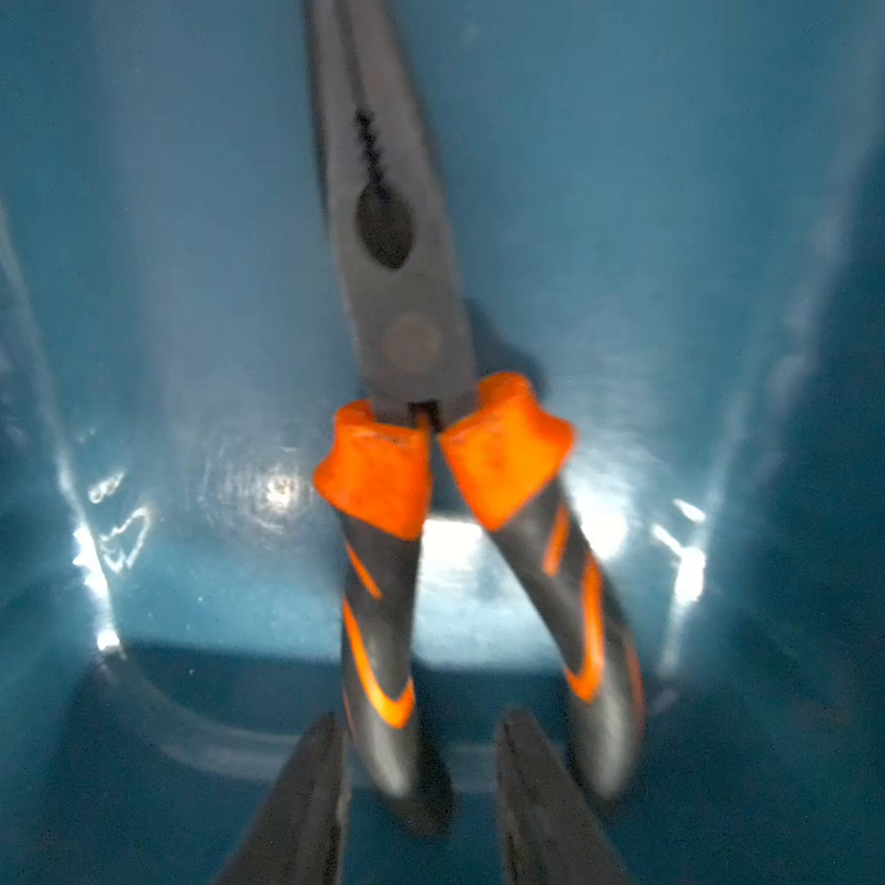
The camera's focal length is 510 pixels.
**Question:** With depth held fixed, what translation aligns the gripper with the orange-and-black-handled pliers in centimetres?
**Answer:** 1.5 to the right, 5.3 up

**Question:** how much further does the gripper need to advance to be level with the orange-and-black-handled pliers
Measure in centimetres.
**Answer:** 0.7

